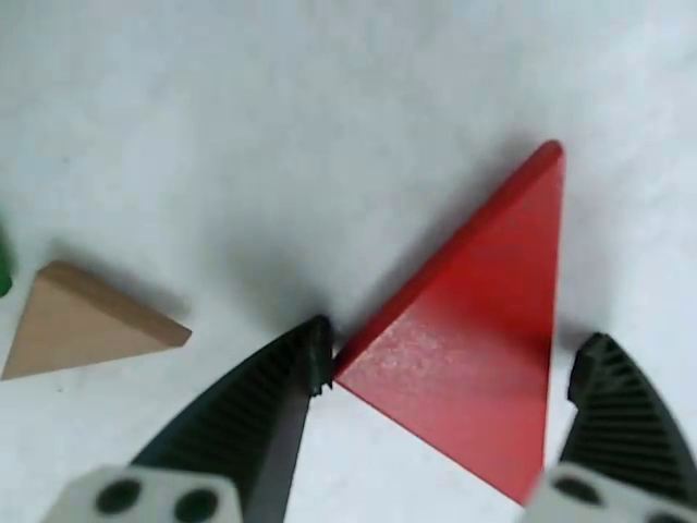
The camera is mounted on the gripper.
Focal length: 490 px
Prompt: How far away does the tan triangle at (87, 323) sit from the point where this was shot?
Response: 4.9 in

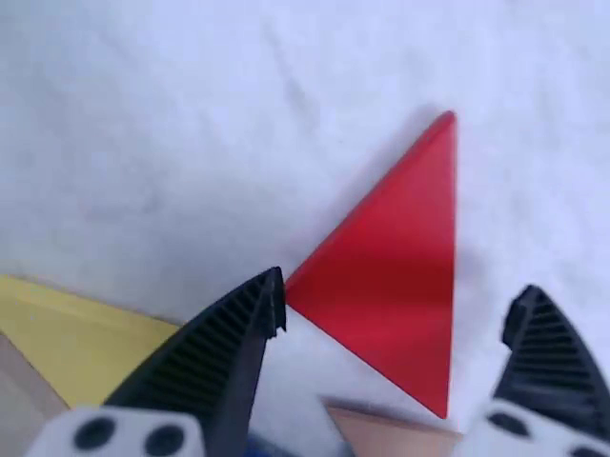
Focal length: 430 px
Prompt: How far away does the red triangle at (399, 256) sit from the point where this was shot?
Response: 4.5 in

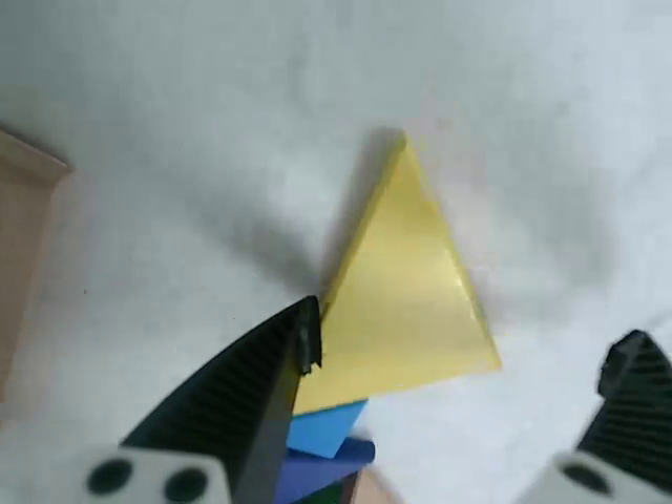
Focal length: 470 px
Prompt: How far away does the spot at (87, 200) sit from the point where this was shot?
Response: 4.5 in

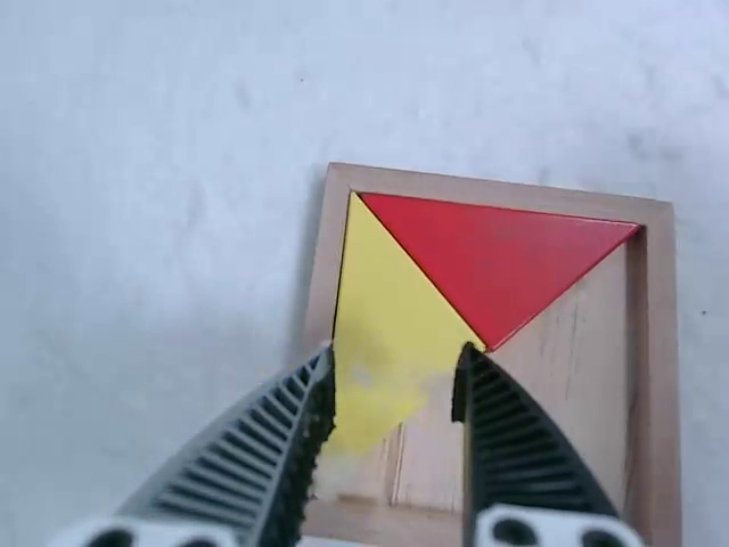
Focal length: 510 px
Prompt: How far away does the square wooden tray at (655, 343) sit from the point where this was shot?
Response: 6.8 in

